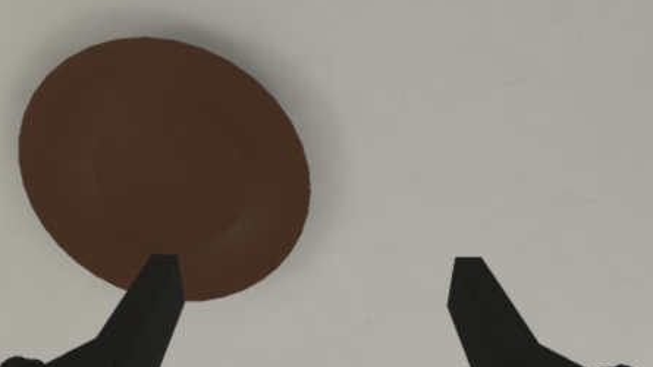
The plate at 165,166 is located 15.1 centimeters from the end effector's fingertips.
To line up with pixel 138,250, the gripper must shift left.
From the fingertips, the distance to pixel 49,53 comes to 19.1 centimeters.
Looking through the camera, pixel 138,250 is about 27.2 centimeters away.
